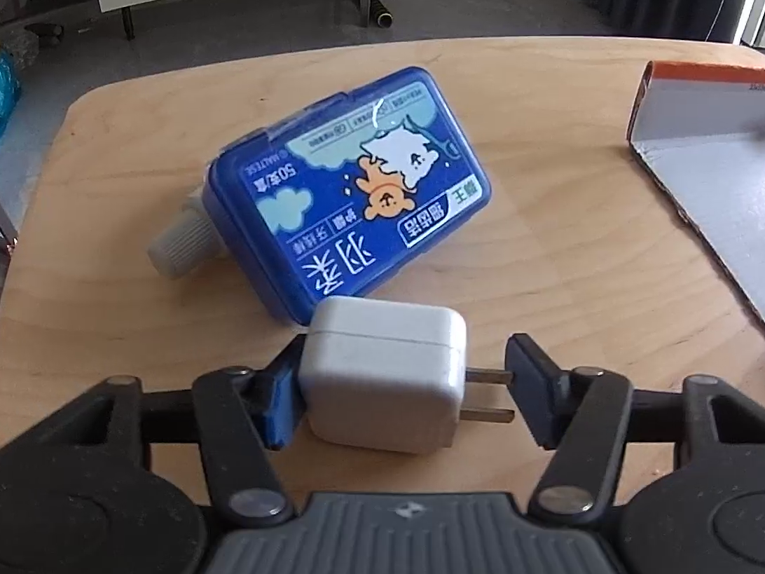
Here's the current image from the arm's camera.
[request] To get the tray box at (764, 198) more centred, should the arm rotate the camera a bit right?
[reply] Yes.
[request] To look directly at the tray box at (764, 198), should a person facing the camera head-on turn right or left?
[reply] Left.
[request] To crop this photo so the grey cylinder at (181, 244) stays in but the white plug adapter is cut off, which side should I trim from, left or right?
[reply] Right.
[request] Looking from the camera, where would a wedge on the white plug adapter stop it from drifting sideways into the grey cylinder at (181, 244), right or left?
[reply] Left.
